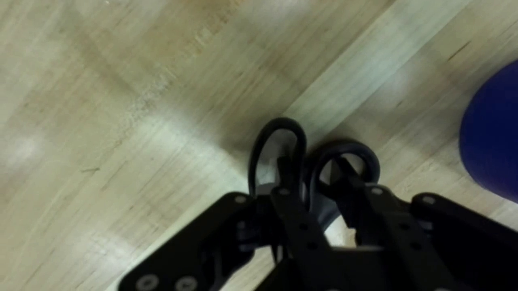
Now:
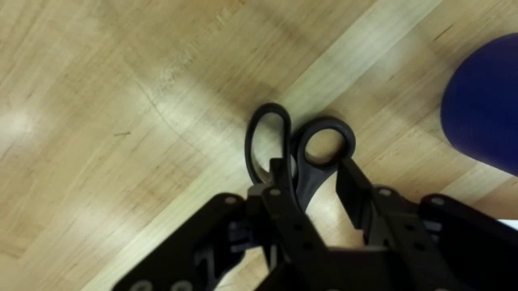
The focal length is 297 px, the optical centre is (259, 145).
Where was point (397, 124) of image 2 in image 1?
[408, 157]
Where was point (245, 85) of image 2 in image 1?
[230, 114]
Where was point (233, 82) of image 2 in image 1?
[216, 111]
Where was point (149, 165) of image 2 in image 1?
[121, 205]
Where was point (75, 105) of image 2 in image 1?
[37, 138]
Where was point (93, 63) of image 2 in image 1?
[56, 91]
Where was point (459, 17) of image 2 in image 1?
[476, 34]
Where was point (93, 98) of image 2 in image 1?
[57, 130]
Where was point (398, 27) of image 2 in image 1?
[405, 46]
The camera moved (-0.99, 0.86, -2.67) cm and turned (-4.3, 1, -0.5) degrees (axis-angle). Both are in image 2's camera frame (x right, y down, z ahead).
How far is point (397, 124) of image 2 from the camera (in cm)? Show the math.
In image 1: (408, 157)
Lens distortion: small
Corrected for the turn = (408, 157) rotated by (4.3, -1, 0.5) degrees = (401, 136)
Disparity in y = 136 - 124 = 12 px
Pixels from centre = 136 - 145 = -9 px
Depth = (focal length * move down - pixels from centre * move ahead) / disparity = (297 * 0.86 - (-9) * (-2.67)) / 12 = (255.42 - 24.03) / 12 = 231.39 / 12 = 19.3 cm
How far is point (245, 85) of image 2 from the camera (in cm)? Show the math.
In image 1: (230, 114)
Lens distortion: small
Corrected for the turn = (230, 114) rotated by (4.3, -1, 0.5) degrees = (225, 91)
Disparity in x = 225 - 245 = -20 px
Pixels from centre = 225 - 259 = -34 px
Depth = (focal length * move right - pixels from centre * move ahead) / disparity = (297 * (-0.99) - (-34) * (-2.67)) / (-20) = (-294.03 - 90.78) / (-20) = -384.81 / (-20) = 19.2 cm
